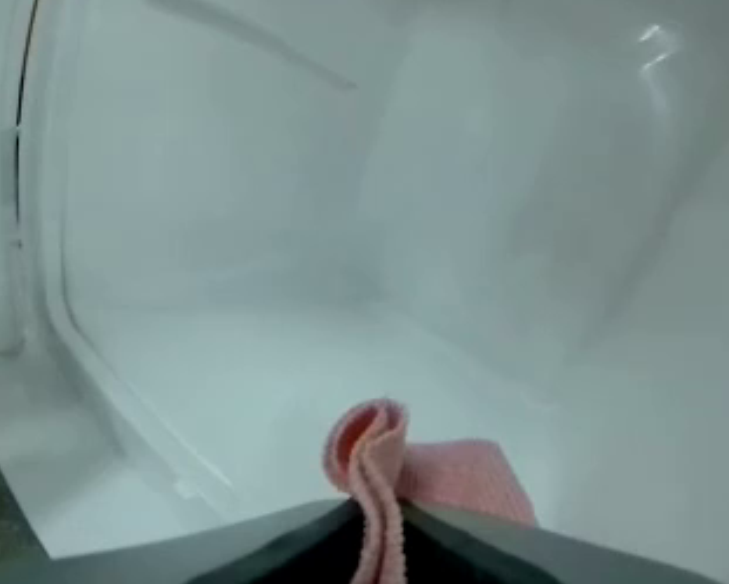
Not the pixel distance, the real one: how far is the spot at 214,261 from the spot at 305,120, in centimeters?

~9.3 cm

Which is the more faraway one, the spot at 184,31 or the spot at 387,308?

The spot at 387,308, by depth.

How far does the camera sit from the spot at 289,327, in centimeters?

Roughly 19.7 cm.

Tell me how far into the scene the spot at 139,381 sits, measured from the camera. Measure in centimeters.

About 13.2 cm from the camera.

